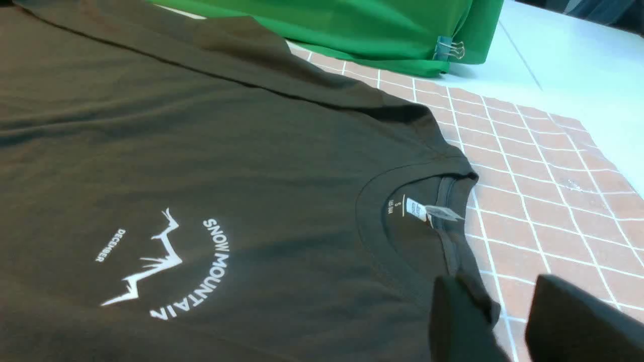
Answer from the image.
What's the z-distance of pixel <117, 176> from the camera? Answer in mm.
330 millimeters
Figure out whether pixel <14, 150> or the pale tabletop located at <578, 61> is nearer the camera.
pixel <14, 150>
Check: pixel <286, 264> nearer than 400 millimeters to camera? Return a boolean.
true
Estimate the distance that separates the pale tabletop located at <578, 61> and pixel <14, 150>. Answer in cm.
84.0 centimeters
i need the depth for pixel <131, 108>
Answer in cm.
39.6 centimeters
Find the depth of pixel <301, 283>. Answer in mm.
289 millimeters
